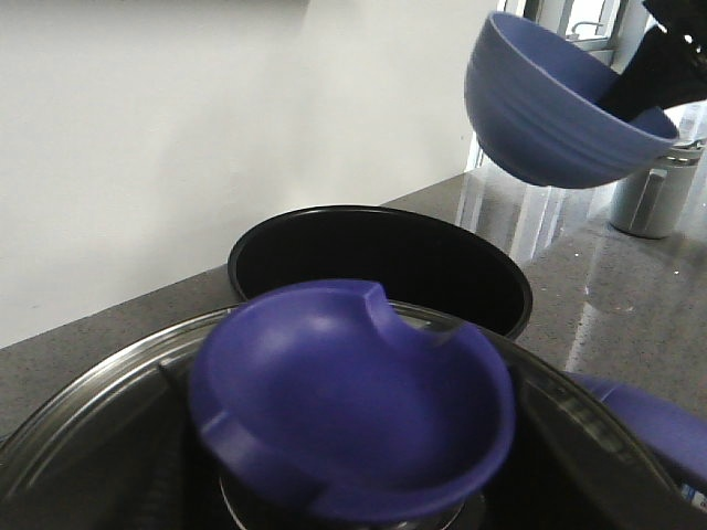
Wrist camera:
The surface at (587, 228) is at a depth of 75.3 centimetres.
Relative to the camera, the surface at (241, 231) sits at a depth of 57.6 centimetres.
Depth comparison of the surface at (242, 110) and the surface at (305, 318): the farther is the surface at (242, 110).
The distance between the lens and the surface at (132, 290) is 50.2 centimetres.
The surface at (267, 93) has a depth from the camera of 53.1 centimetres.
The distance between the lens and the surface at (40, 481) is 6.8 centimetres.
